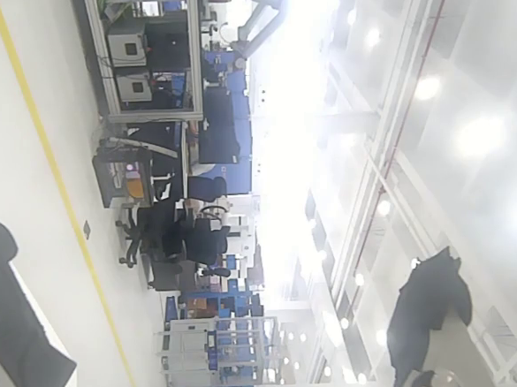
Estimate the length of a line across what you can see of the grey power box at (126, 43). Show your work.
True span: about 37.2 cm
Endpoints: (125, 21), (128, 66)
Span in pixels = sqrt((128 - 125)^2 + (66 - 21)^2) = 45 px
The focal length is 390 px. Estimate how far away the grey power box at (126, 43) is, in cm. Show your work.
Distance from the camera = focal length * true span / span in pixels = 390 * 37.2 / 45 = 322.4 cm
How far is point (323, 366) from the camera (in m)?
7.298
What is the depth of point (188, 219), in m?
4.303
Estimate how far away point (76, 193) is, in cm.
269.6
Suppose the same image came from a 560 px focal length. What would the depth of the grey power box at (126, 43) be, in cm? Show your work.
Distance from the camera = focal length * true span / span in pixels = 560 * 37.2 / 45 = 462.9 cm
